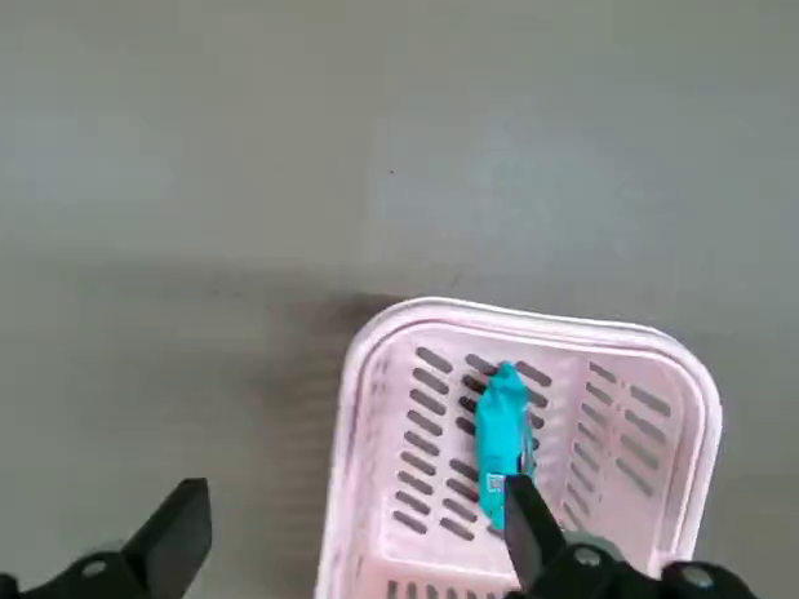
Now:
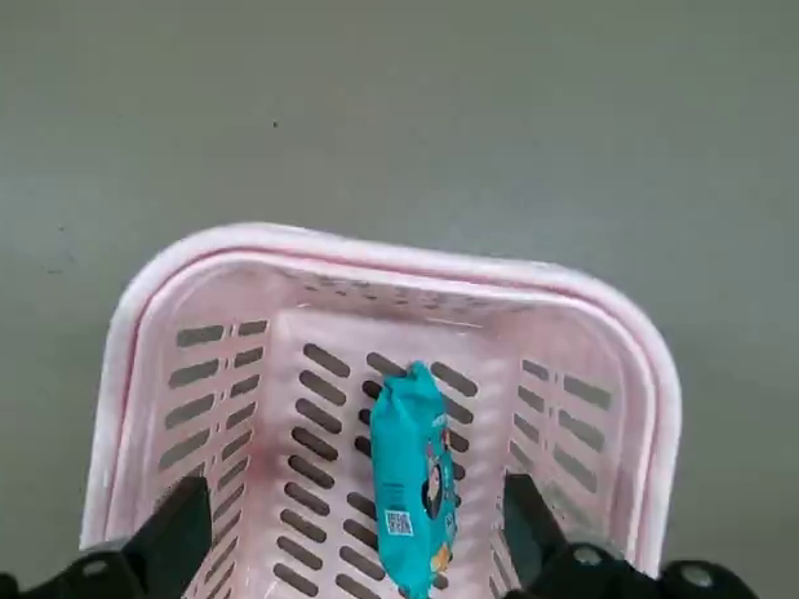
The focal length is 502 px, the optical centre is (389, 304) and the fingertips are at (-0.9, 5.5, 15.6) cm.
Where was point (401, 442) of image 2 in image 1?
[500, 426]
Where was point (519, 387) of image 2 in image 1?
[587, 383]
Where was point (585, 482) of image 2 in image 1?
[648, 462]
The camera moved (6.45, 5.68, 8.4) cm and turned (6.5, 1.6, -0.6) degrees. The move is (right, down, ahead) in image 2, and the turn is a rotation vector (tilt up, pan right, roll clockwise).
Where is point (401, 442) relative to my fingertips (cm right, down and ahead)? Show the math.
In image 1: (500, 426)
Lens distortion: small
Corrected for the turn = (500, 426) rotated by (-6.5, -1.6, 0.6) degrees = (487, 489)
Shift in x = 487 - 401 = 86 px
Pixels from centre = 487 - 389 = 98 px
Depth = (focal length × move right - pixels from centre × move ahead) / shift = (502 × 6.45 - 98 × 8.4) / 86 = (3237.9 - 823.2) / 86 = 2414.7 / 86 = 28.1 cm
Right of the camera = (x - centre x) × depth / focal length = (401 - 389) × 28.1 / 502 = 0.7 cm
Down from the camera = (y - centre y) × depth / focal length = (442 - 304) × 28.1 / 502 = 7.7 cm
Offset = (right, down, depth) - fingertips = (0.7, 7.7, 28.1) - (-0.9, 5.5, 15.6) = (1.6, 2.2, 12.5) cm
Between the fingers? no
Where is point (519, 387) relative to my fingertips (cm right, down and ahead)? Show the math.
In image 1: (587, 383)
Lens distortion: small
Corrected for the turn = (587, 383) rotated by (-6.5, -1.6, 0.6) degrees = (575, 444)
Shift in y = 444 - 387 = 57 px
Pixels from centre = 444 - 304 = 140 px
Depth = (focal length × move down - pixels from centre × move ahead) / shift = (502 × 5.68 - 140 × 8.4) / 57 = (2851.36 - 1176) / 57 = 1675.36 / 57 = 29.4 cm
Right of the camera = (x - centre x) × depth / focal length = (519 - 389) × 29.4 / 502 = 7.6 cm
Down from the camera = (y - centre y) × depth / focal length = (387 - 304) × 29.4 / 502 = 4.9 cm
Offset = (right, down, depth) - fingertips = (7.6, 4.9, 29.4) - (-0.9, 5.5, 15.6) = (8.5, -0.6, 13.8) cm
Between the fingers? no
